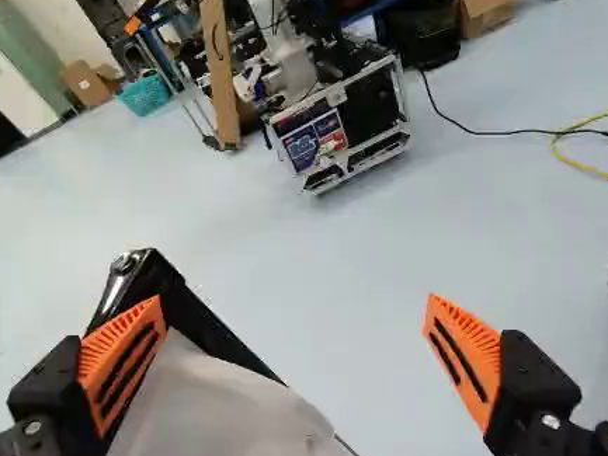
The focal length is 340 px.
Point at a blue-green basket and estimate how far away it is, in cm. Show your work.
Position in the image: (145, 94)
Edge pixels: (127, 106), (163, 83)
Apparent span = sqrt((163 - 127)**2 + (106 - 83)**2) = 43 px
Physical span ~ 48.3 cm
Distance from the camera = focal length * physical span / apparent span = 340 * 48.3 / 43 = 381.9 cm
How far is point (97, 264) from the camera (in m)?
1.93
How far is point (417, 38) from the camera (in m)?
1.93
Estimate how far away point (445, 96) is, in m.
1.74
